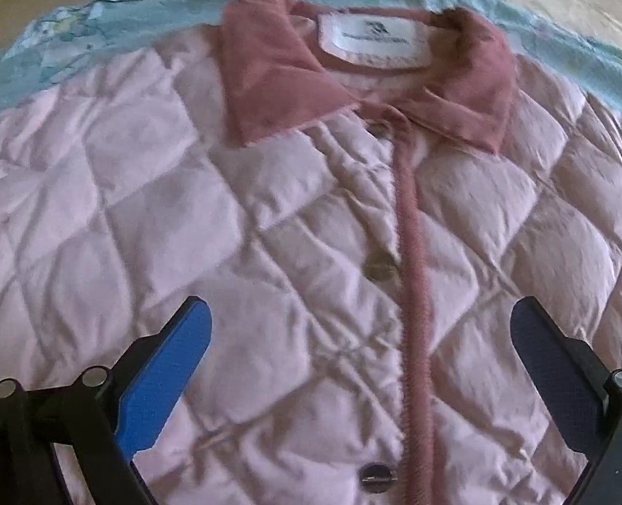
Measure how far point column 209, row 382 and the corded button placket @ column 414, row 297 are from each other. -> 9.9 cm
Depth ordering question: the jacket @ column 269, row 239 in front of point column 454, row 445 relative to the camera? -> nope
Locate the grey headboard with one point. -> I don't see the grey headboard anywhere in the frame.
